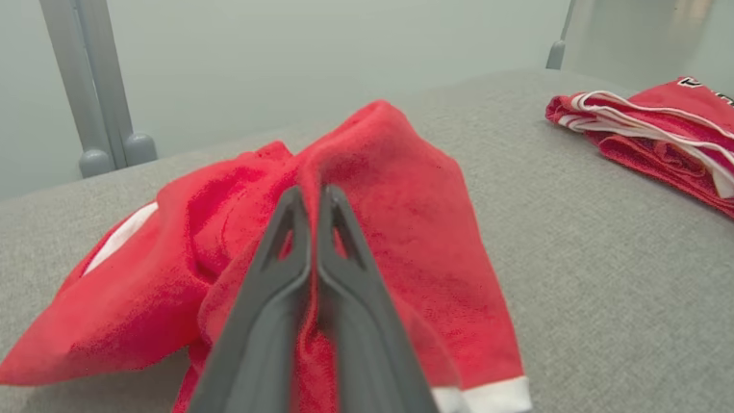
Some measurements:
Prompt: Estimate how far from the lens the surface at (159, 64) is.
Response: 23 inches.

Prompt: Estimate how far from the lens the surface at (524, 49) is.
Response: 41 inches.

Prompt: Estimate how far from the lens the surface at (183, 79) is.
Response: 25 inches.

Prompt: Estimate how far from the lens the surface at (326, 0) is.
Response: 28 inches.

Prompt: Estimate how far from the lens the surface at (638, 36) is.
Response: 94 inches.

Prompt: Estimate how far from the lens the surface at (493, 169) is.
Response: 14 inches.

